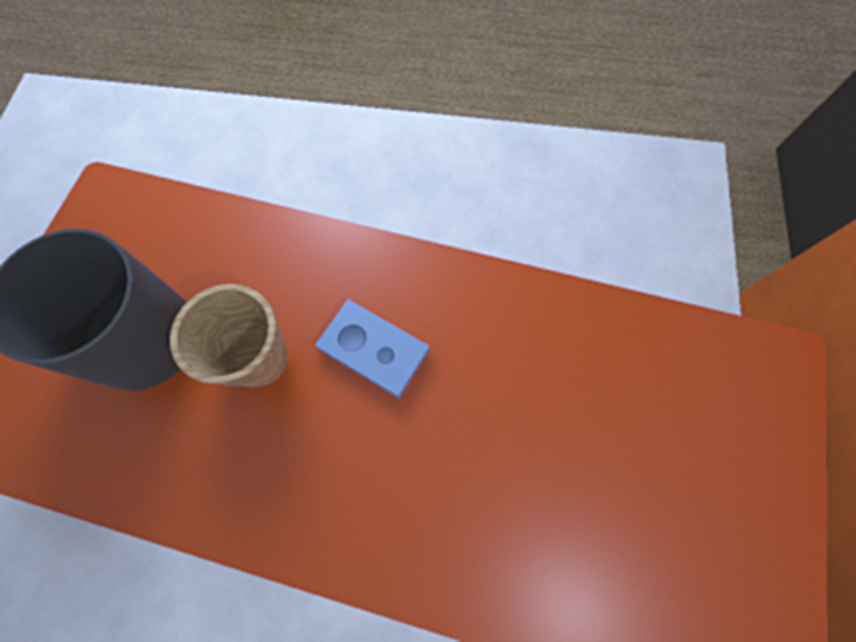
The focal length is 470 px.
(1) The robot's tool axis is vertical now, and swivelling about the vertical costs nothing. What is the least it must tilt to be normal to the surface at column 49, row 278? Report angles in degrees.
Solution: 89°
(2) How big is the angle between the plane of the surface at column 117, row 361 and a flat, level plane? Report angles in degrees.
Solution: 89°
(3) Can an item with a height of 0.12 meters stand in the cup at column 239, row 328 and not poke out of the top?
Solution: no
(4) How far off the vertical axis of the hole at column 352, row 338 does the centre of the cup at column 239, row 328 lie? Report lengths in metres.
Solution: 0.08 meters
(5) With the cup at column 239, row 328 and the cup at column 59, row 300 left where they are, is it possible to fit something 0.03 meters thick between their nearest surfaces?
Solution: no
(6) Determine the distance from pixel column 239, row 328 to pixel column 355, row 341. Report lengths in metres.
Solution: 0.09 meters
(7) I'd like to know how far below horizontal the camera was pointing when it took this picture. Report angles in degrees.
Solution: 71°
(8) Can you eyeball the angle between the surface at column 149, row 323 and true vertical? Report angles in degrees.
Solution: 1°
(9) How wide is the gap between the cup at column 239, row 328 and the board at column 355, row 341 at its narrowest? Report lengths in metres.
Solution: 0.02 meters
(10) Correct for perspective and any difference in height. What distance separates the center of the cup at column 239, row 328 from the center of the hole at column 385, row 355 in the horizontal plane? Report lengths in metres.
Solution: 0.10 meters
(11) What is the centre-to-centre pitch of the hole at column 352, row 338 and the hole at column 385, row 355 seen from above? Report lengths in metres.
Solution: 0.03 meters
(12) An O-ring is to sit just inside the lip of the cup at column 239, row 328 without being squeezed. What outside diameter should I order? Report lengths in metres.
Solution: 0.06 meters
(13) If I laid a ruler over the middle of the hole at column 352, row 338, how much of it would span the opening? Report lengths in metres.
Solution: 0.02 meters
